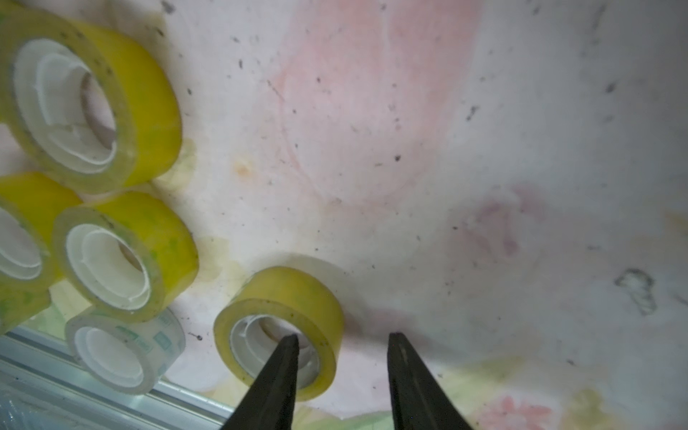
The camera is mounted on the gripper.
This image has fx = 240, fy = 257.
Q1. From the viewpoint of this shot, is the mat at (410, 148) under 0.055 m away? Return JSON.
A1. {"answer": false}

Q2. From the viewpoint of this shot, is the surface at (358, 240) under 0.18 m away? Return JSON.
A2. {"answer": true}

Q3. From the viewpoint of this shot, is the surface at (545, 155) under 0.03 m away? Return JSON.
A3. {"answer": false}

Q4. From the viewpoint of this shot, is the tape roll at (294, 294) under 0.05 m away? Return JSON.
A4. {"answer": false}

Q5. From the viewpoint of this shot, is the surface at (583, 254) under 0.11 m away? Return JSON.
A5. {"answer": true}

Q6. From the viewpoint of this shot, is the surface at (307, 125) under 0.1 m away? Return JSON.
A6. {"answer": true}

